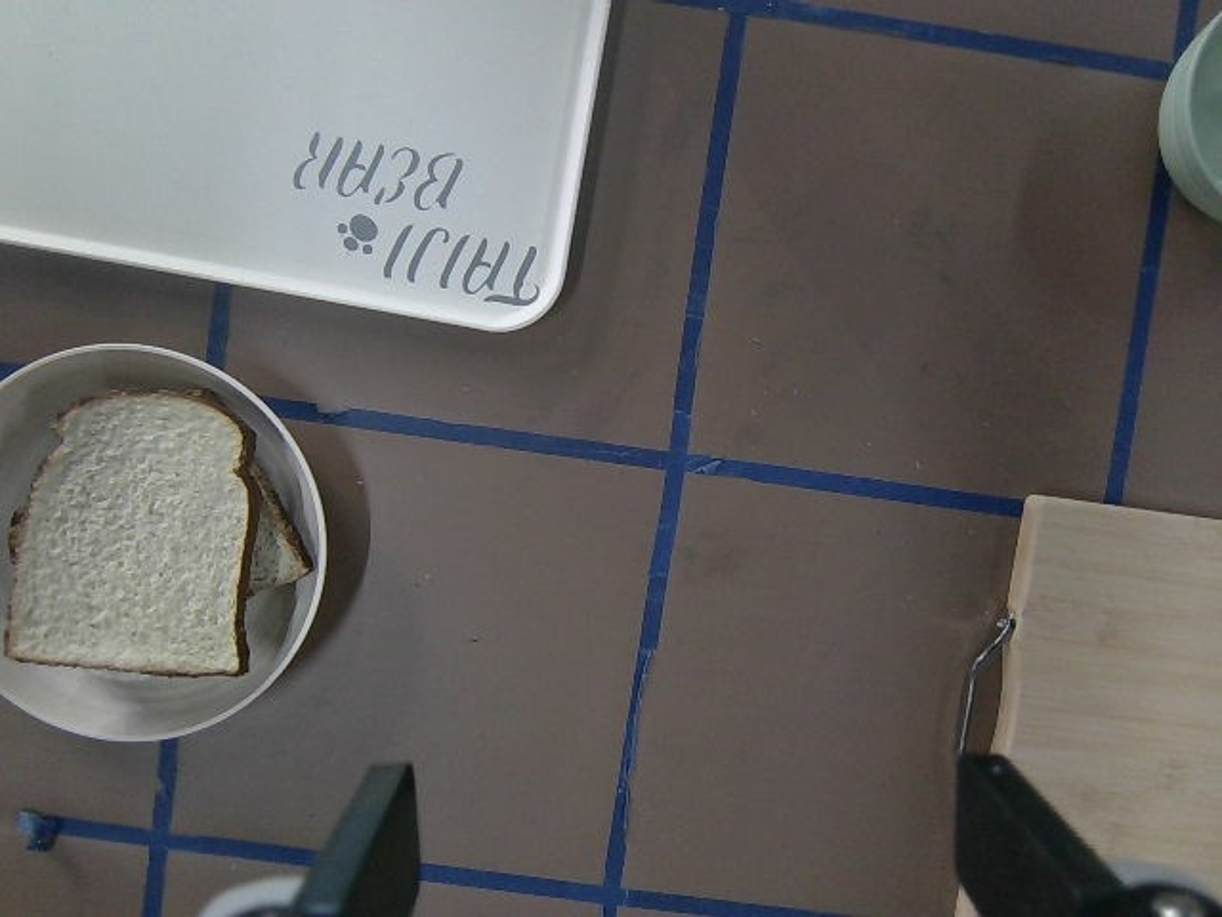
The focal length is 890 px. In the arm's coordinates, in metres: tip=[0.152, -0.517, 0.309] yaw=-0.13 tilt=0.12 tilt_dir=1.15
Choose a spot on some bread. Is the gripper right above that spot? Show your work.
Bread: at (134, 539)
Spot straight below the gripper: (620, 571)
Offset right in the image ≈ -0.235 m
Offset up in the image ≈ 0.027 m
Image right, in the arm's axes = (cos(yaw), sin(yaw)) = (cos(-0.13), sin(-0.13)) = (0.992, -0.130)
Image up, in the arm's axes = (-sin(yaw), cos(yaw)) = (0.130, 0.992)
Move = offset right × image right + offset up × image up = -0.235 × (0.992, -0.130) + 0.027 × (0.130, 0.992) = (-0.230, 0.057) m
Goal = tip + move = (0.152, -0.517) + (-0.230, 0.057) = (-0.078, -0.460) m
Distance to move = √((-0.230)² + 0.057²) = 0.237 m
Lined up (within 0.02 m)? 0.237 ≥ 0.02, so no
